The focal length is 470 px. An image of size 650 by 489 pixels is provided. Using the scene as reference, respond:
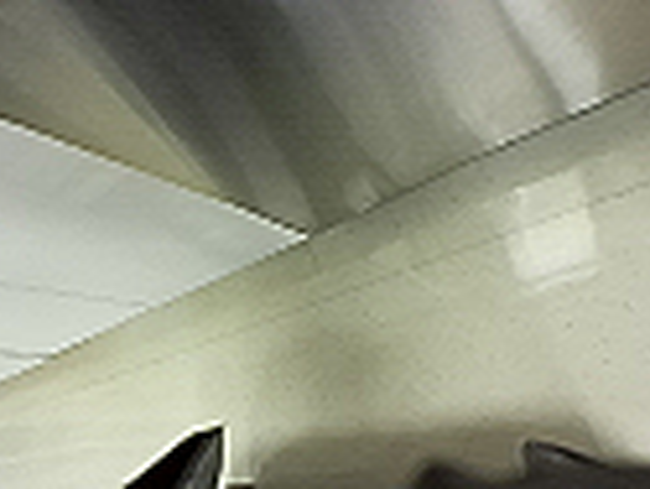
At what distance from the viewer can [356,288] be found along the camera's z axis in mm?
913

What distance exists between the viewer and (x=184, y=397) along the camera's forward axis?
43.97 inches

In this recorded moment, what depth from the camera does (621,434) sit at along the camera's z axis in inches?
25.55

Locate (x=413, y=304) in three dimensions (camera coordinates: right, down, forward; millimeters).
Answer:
(156, 107, 842)

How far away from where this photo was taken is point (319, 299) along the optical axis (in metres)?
0.955

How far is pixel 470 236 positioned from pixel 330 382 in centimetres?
37.5

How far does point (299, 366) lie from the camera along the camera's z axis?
0.946m

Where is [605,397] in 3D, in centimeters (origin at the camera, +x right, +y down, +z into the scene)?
(39.0, 21.4, 67.0)

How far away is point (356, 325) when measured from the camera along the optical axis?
0.895 meters

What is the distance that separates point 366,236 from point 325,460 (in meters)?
0.427

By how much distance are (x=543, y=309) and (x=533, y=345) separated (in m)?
0.058

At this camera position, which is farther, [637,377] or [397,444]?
[397,444]

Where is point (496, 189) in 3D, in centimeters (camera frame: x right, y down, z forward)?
(29.0, -9.3, 80.9)

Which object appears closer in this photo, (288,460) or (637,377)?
(637,377)

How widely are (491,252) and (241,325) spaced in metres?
0.565

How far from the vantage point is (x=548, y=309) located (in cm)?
73.4

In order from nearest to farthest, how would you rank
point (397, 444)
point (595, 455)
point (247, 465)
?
point (595, 455) < point (397, 444) < point (247, 465)

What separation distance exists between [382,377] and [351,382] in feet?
0.212

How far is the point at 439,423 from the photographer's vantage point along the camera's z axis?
77.7 cm

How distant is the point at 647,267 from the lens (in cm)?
67.9

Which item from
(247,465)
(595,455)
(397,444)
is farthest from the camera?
(247,465)

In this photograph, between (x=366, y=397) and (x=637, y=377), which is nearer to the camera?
(x=637, y=377)

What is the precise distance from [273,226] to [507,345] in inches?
16.89
